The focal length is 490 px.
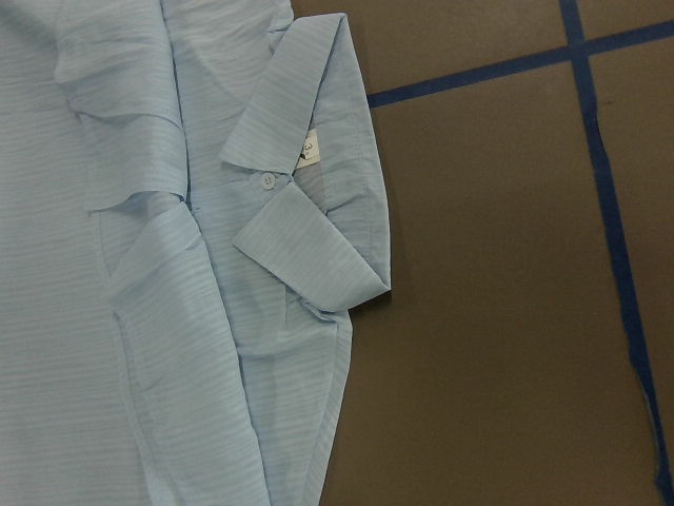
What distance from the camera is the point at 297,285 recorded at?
1.113 feet

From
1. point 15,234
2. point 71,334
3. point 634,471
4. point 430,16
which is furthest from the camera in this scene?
point 15,234

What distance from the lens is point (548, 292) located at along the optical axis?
29.4 centimetres

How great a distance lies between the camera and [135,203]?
38.7cm

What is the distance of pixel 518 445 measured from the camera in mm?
289

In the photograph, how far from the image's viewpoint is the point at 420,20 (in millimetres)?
339

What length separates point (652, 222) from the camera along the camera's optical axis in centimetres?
28.2

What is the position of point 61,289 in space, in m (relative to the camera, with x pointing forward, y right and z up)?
(0.399, -0.227, -0.031)

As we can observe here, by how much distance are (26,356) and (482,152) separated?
0.392 meters

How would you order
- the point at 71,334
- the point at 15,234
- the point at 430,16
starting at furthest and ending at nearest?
the point at 15,234 → the point at 71,334 → the point at 430,16

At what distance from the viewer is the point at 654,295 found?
278mm

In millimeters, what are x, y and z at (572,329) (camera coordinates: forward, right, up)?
(288, 138, -46)

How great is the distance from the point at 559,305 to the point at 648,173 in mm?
93

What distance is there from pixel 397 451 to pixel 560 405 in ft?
0.336

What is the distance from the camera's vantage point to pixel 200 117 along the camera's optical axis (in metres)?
0.378

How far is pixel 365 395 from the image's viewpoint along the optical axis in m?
0.318

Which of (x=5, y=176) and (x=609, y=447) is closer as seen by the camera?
(x=609, y=447)

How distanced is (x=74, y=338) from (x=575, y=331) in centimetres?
36.7

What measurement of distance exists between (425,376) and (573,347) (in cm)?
8.9

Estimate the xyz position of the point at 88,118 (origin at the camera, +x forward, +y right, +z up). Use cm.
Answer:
(41.0, -21.0, 11.2)

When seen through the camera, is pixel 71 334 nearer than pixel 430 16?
No

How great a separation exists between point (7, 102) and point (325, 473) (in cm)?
42.4

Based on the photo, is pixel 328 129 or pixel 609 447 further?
pixel 328 129
